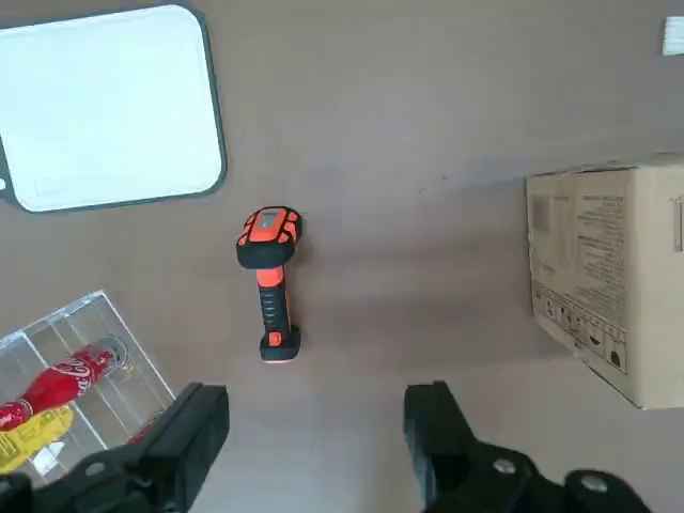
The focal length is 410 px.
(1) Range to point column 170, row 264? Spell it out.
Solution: five hundred ninety millimetres
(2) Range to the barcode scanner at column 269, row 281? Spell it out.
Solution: five hundred one millimetres
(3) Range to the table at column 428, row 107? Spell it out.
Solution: five hundred thirty-two millimetres
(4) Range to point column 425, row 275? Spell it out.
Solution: five hundred seventy millimetres
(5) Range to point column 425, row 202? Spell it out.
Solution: five hundred fifty-three millimetres
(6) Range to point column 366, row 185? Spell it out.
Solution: five hundred fifty-four millimetres
